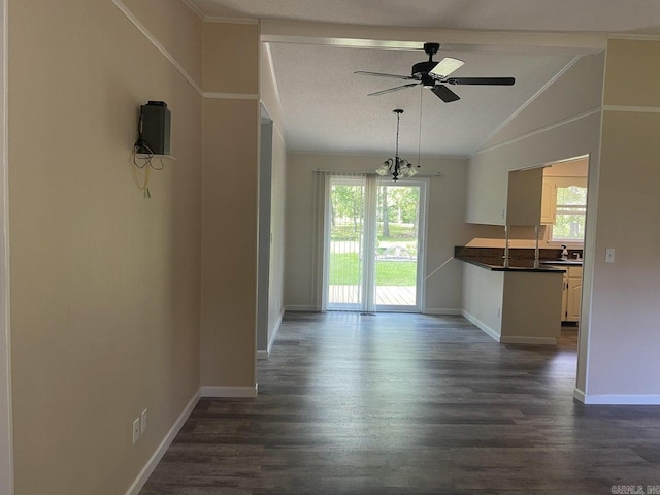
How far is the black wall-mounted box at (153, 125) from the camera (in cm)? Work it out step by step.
Opposite edges: (154, 100), (152, 155)
True size ≈ 27.1 cm
Apparent size = √((154 − 152)² + (155 − 100)²) = 55 px
Focal length ≈ 420 px
Depth = focal length × true size / apparent size = 420 × 27.1 / 55 = 206.9 cm
